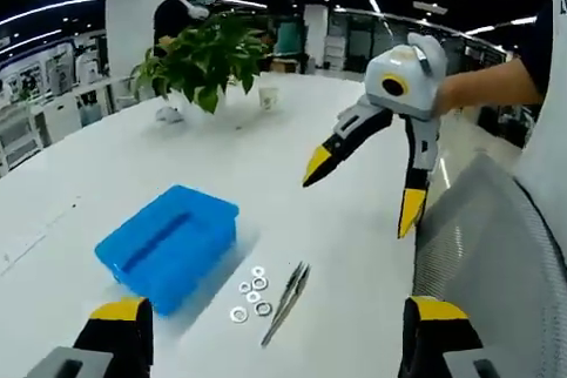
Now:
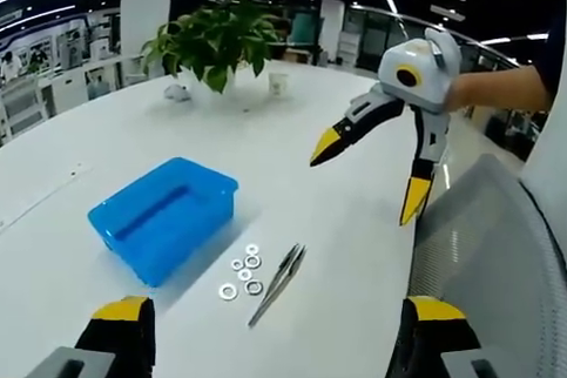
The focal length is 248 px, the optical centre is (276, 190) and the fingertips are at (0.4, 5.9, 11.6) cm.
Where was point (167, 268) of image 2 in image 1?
[176, 296]
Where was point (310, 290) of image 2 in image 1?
[316, 308]
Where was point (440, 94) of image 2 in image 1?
[428, 100]
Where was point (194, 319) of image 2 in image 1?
[207, 343]
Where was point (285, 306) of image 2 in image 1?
[294, 325]
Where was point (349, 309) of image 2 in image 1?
[355, 324]
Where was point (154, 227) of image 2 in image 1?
[158, 256]
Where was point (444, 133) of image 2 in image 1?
[435, 139]
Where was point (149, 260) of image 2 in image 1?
[157, 289]
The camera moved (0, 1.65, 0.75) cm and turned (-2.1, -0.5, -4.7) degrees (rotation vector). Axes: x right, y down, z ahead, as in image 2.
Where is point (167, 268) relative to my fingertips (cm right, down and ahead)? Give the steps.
Match in image 1: (176, 296)
Lens distortion: too large to triangulate
Estimated depth ≈ 24.0 cm
Right of the camera ≈ -11.7 cm
Down from the camera ≈ 8.4 cm
Offset = (right, down, depth) − fingertips = (-11.7, 8.4, 24.0) − (0.4, 5.9, 11.6) = (-12.1, 2.5, 12.4) cm
Would the fingertips close on that exact spot? no
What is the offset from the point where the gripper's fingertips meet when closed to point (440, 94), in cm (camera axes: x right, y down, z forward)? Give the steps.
Match in image 1: (428, 100)
Lens distortion: too large to triangulate
Estimated depth ≈ 18.9 cm
Right of the camera ≈ 16.0 cm
Down from the camera ≈ -9.4 cm
Offset = (right, down, depth) − fingertips = (16.0, -9.4, 18.9) − (0.4, 5.9, 11.6) = (15.6, -15.3, 7.3) cm
Would the fingertips close on that exact spot? no
